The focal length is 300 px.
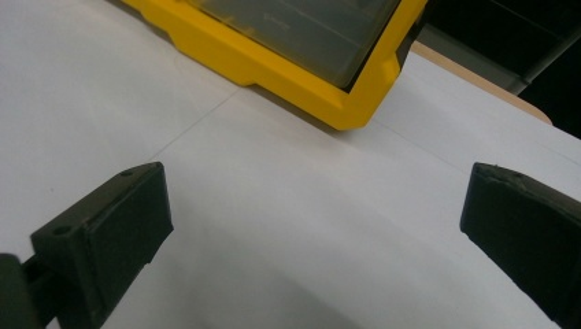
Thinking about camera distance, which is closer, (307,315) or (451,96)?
(307,315)

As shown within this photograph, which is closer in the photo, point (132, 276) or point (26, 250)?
point (132, 276)

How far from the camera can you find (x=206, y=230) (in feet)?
0.408

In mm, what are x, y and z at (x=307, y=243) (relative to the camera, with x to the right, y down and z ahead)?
(8, 36, 135)

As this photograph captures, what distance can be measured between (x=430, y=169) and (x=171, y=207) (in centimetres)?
15.9

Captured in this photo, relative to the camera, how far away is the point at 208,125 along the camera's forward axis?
6.34 inches

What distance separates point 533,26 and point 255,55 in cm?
147.4

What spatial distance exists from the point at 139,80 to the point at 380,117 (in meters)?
0.158

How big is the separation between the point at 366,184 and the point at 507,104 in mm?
230

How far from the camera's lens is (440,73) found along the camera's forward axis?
29.7cm

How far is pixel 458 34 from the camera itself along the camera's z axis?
1.311 metres

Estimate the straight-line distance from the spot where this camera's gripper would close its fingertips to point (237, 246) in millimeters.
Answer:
43

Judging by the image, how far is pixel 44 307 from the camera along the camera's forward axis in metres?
0.053

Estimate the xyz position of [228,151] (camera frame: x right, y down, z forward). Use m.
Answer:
(-0.032, -0.007, 0.154)

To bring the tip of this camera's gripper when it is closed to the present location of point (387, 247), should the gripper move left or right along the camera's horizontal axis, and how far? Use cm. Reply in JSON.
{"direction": "right", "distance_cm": 3.9}

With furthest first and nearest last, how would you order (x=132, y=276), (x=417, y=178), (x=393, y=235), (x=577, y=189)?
(x=577, y=189)
(x=417, y=178)
(x=393, y=235)
(x=132, y=276)

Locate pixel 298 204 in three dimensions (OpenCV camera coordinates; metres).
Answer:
(0.004, 0.020, 0.147)

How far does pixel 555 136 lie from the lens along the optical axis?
0.942 feet

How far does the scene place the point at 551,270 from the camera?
6.6 centimetres

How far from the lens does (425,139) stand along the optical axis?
215mm

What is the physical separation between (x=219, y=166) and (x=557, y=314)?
5.02 inches

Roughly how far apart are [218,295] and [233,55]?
0.129 metres

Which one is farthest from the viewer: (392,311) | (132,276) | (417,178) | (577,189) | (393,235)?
(577,189)

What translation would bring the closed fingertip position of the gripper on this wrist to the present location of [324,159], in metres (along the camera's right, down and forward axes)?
(0.011, -0.009, 0.059)

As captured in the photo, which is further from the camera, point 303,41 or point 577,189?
point 577,189

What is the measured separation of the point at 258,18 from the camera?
168 millimetres

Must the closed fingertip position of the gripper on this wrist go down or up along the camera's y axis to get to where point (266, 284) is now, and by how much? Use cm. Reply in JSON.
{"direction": "down", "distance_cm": 4.1}
